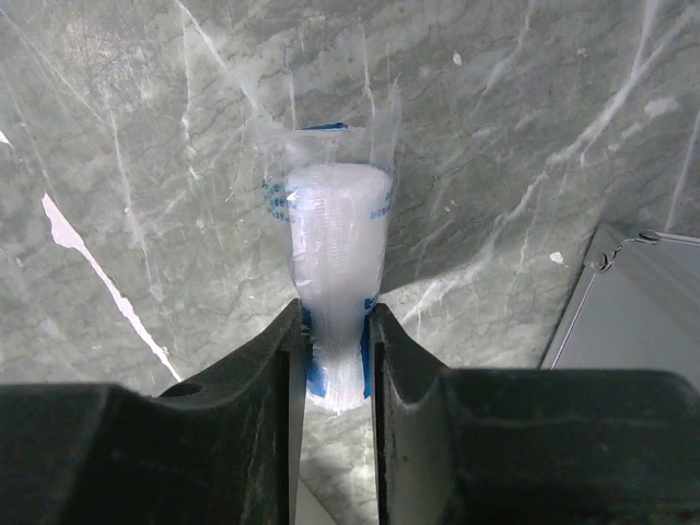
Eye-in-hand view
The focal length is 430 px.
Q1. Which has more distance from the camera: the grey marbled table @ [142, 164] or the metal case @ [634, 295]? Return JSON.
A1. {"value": "grey marbled table"}

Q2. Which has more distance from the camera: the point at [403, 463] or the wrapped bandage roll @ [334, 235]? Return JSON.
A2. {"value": "wrapped bandage roll @ [334, 235]"}

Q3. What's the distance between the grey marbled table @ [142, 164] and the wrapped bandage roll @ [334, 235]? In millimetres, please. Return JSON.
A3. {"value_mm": 73}

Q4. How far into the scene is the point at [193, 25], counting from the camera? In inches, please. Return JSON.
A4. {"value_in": 4.9}

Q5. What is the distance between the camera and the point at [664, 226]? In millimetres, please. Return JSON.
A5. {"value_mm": 143}

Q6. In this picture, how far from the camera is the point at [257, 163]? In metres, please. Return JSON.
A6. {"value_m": 0.141}

